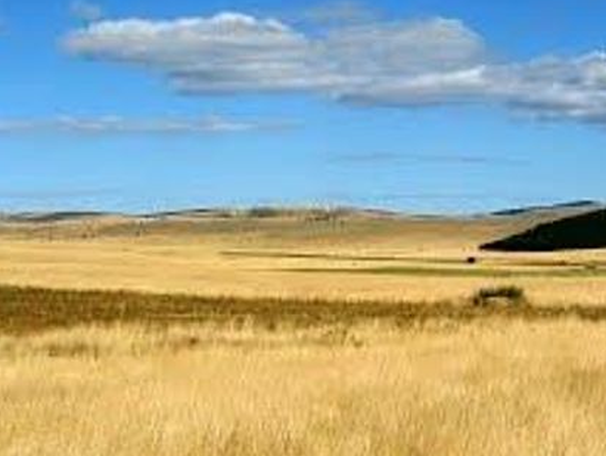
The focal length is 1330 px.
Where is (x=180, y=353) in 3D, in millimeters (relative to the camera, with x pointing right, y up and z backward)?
(-2207, -2273, -24453)

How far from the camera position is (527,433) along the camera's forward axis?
459 inches

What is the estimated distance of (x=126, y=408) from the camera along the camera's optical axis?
14.0 m

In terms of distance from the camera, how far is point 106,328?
33.1m

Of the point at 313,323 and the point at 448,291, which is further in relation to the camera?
the point at 448,291

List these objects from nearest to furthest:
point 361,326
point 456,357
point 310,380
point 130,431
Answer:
point 130,431
point 310,380
point 456,357
point 361,326

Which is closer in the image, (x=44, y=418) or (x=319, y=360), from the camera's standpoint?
(x=44, y=418)

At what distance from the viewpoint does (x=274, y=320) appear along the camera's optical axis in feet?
130

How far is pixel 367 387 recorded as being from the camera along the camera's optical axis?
631 inches

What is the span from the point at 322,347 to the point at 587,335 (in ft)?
17.8

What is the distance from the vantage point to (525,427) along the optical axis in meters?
12.1

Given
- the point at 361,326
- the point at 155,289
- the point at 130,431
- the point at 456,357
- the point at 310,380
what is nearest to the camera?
the point at 130,431

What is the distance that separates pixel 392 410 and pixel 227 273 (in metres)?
67.3

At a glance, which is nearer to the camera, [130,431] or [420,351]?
[130,431]

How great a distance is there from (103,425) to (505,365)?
27.7ft

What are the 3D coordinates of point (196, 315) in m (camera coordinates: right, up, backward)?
(-3.35, -2.76, -42.75)

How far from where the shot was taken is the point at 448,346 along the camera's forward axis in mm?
24687

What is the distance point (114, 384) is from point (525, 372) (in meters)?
5.54

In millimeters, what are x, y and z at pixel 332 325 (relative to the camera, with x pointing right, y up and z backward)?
(832, -2708, -37114)

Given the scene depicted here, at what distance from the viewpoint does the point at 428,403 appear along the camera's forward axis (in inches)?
558

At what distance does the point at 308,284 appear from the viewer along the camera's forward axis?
68.7 m

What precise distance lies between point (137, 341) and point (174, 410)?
15.6m

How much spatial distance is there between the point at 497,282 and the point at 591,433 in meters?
61.3
